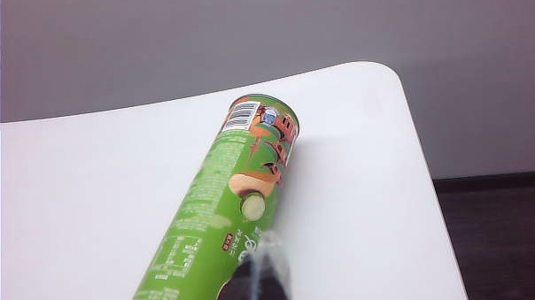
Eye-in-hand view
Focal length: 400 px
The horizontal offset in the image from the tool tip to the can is 1.4 inches left.
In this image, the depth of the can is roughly 10.8 inches.
